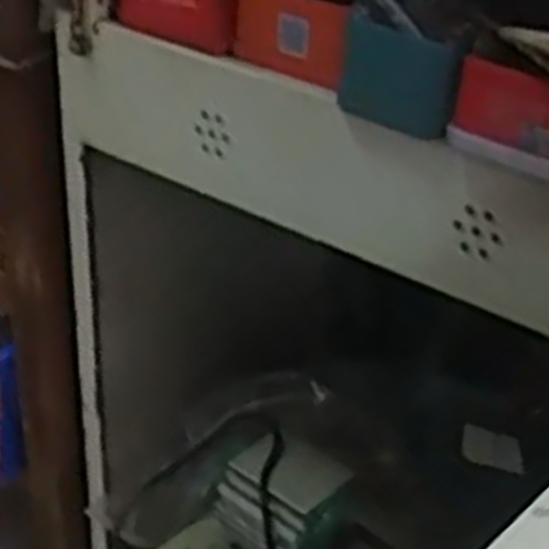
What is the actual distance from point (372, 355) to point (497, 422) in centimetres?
14.0

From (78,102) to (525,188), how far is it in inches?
14.16

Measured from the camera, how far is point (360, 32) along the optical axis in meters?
0.690

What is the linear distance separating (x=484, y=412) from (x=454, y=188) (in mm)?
339

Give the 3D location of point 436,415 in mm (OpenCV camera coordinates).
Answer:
(140, 123, 1030)

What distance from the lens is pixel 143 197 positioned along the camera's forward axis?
0.881 meters

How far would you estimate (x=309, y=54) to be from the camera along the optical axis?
0.726 m

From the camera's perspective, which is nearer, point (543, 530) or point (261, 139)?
point (543, 530)

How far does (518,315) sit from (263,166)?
0.619 ft

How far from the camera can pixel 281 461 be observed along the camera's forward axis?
0.983 meters

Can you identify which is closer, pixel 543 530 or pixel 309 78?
pixel 543 530

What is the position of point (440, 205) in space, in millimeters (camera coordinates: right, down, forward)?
(95, -40, 691)

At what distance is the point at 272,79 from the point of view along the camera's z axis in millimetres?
736

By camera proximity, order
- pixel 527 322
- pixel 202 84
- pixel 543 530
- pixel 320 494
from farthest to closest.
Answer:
pixel 320 494, pixel 202 84, pixel 527 322, pixel 543 530

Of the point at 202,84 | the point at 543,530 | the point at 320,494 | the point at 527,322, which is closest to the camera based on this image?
the point at 543,530

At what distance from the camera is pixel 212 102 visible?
2.534ft

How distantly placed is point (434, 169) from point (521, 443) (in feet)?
1.142

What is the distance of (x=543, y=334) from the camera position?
689 mm

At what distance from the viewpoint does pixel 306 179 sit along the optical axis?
0.737 metres

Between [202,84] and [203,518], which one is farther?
[203,518]

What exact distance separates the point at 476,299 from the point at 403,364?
327 mm

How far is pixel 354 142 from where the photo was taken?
709 millimetres

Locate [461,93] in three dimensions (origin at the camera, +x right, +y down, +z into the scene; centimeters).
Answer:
(10.0, -9.8, 65.1)
